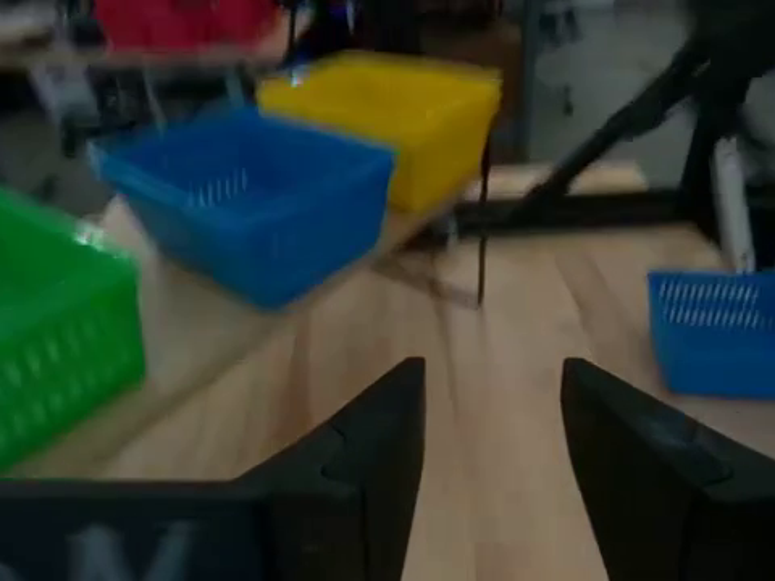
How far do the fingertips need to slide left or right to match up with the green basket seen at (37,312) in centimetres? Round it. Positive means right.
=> -16
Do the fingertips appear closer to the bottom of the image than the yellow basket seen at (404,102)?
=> yes
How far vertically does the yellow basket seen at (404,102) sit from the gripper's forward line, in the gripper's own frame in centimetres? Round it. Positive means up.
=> +6
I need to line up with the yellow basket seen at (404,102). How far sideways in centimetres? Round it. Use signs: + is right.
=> -5
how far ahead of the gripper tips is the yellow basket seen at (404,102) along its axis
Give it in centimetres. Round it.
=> 37
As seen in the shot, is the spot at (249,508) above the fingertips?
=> no
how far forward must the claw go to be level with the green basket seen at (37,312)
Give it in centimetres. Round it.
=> 7
